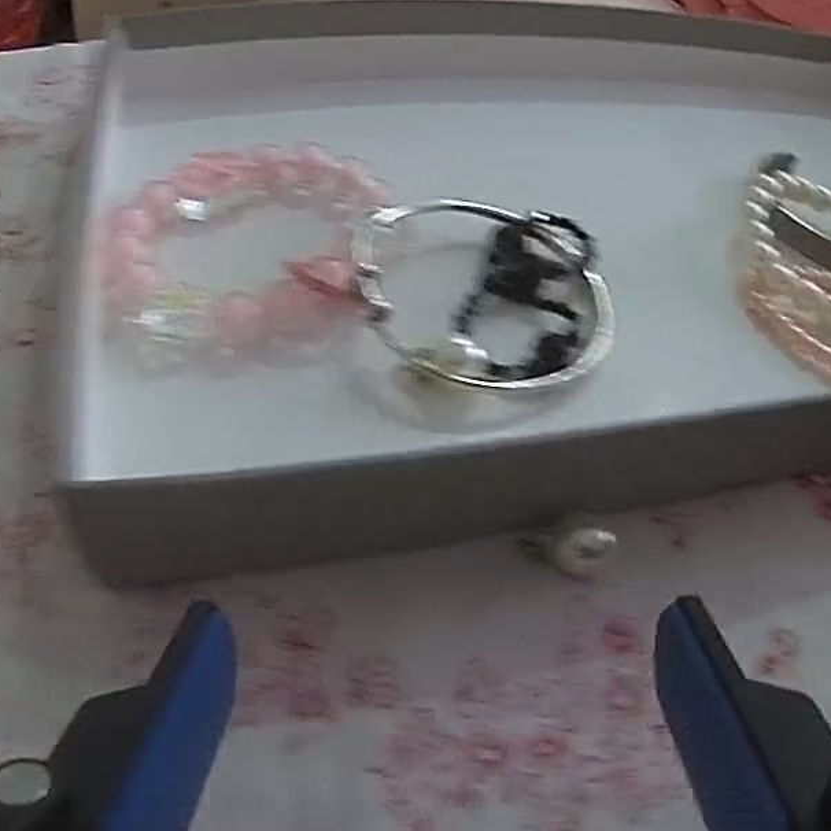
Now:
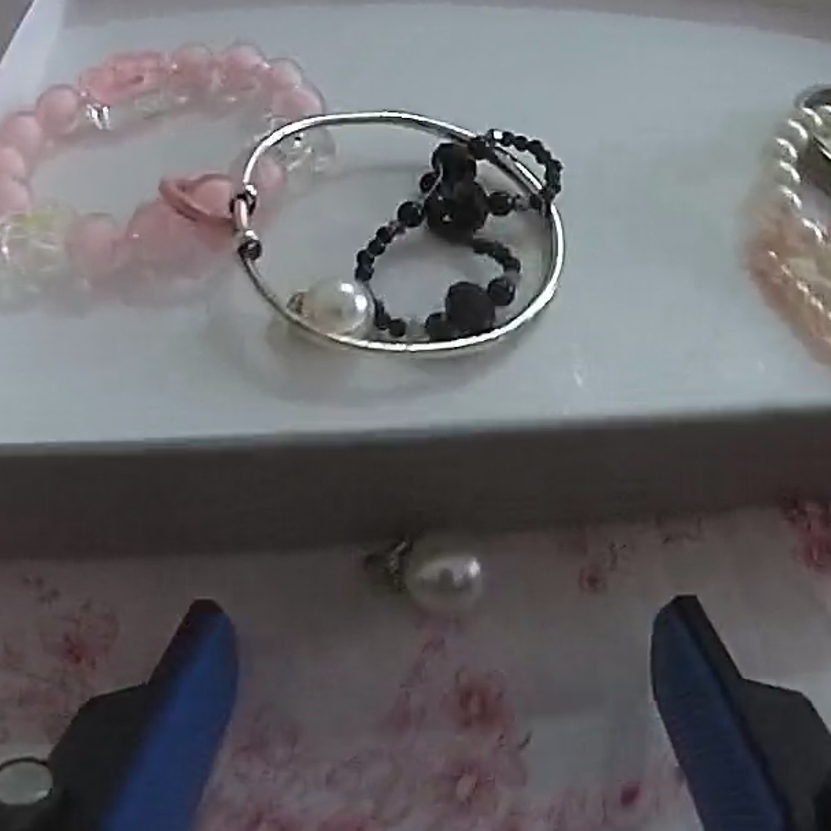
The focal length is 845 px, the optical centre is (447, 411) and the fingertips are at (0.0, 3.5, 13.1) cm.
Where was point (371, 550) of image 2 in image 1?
[517, 536]
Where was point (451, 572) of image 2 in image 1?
[589, 541]
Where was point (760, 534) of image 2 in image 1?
[786, 498]
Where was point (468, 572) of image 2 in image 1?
[602, 540]
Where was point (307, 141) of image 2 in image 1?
[395, 228]
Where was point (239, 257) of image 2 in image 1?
[368, 322]
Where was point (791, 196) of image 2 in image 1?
[766, 248]
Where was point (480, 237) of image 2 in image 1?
[541, 297]
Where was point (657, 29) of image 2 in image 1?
[631, 115]
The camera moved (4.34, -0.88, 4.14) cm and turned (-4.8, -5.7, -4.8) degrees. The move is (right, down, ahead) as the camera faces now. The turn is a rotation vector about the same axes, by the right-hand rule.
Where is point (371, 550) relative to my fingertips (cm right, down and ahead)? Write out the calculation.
Same point in image 1: (517, 536)
Lens distortion: small
Without the rotation = (517, 536) rotated by (4.8, 5.7, 4.8) degrees = (594, 474)
Parallax in x = 594 − 371 = 223 px
Pixels from centre = 594 − 447 = 147 px
Depth = (focal length × move right − pixels from centre × move ahead) ÷ parallax = (845 × 4.34 − 147 × 4.14) ÷ 223 = (3667.3 − 608.58) ÷ 223 = 3058.72 ÷ 223 = 13.7 cm
Right of the camera = (x − centre x) × depth ÷ focal length = (371 − 447) × 13.7 ÷ 845 = -1.2 cm
Down from the camera = (y − centre y) × depth ÷ focal length = (550 − 411) × 13.7 ÷ 845 = 2.3 cm
From the fingertips = (right, down, depth) − fingertips = (-1.2, 2.3, 13.7) − (0.0, 3.5, 13.1) = (-1.2, -1.2, 0.6) cm
Between the fingers? maybe
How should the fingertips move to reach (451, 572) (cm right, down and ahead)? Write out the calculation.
Same point in image 1: (589, 541)
Lens distortion: small
Without the rotation = (589, 541) rotated by (4.8, 5.7, 4.8) degrees = (667, 486)
Parallax in x = 667 − 451 = 216 px
Pixels from centre = 667 − 447 = 220 px
Depth = (focal length × move right − pixels from centre × move ahead) ÷ parallax = (845 × 4.34 − 220 × 4.14) ÷ 216 = (3667.3 − 910.8) ÷ 216 = 2756.5 ÷ 216 = 12.8 cm
Right of the camera = (x − centre x) × depth ÷ focal length = (451 − 447) × 12.8 ÷ 845 = 0.1 cm
Down from the camera = (y − centre y) × depth ÷ focal length = (572 − 411) × 12.8 ÷ 845 = 2.4 cm
From the fingertips = (right, down, depth) − fingertips = (0.1, 2.4, 12.8) − (0.0, 3.5, 13.1) = (0.1, -1.1, -0.3) cm
Between the fingers? maybe
